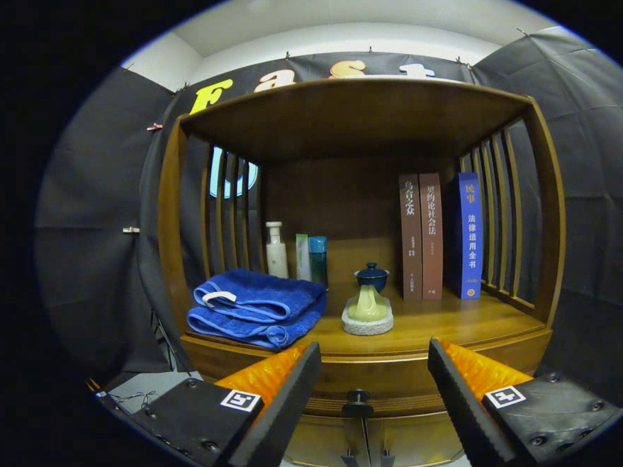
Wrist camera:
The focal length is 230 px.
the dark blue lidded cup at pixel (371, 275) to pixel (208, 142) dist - 45.2 centimetres
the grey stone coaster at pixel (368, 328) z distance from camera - 26.9 centimetres
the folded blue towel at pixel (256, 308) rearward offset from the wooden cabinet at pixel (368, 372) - 8.6 centimetres
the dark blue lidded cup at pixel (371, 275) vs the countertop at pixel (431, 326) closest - The countertop
